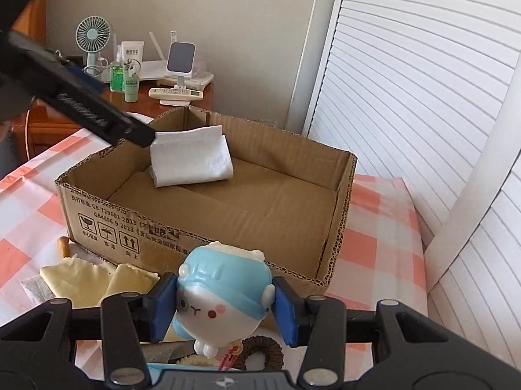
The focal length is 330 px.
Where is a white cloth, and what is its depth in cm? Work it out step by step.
Location: (195, 155)
Edge pixels: (151, 160), (228, 151)
Span in the image = sqrt((228 - 151)^2 + (160 - 151)^2) = 78 px
Actual span: about 9.7 cm
Depth = focal length * actual span / span in the image = 330 * 9.7 / 78 = 41.0 cm
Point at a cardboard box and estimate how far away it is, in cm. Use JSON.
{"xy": [283, 205], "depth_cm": 40.2}
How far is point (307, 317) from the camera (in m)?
0.097
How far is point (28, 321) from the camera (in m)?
0.072
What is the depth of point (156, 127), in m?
0.413
